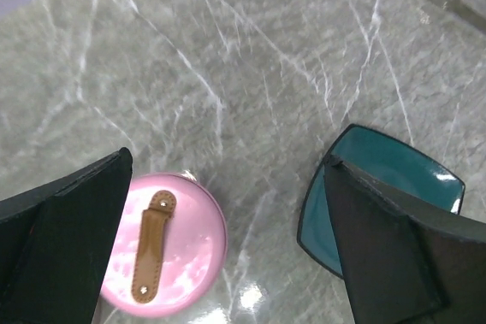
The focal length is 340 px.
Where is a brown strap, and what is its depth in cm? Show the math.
Pixel: (149, 260)
Endpoints: (139, 302), (163, 190)
Size in pixels = sqrt((163 - 139)**2 + (302 - 190)**2) = 115 px
Actual size ~ 8.2 cm
Depth = focal length * actual size / size in pixels = 340 * 8.2 / 115 = 24.2 cm
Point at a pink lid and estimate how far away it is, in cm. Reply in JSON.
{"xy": [194, 242], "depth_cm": 25.6}
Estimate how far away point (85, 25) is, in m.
0.453
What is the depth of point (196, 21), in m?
0.467
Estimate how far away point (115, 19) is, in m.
0.459
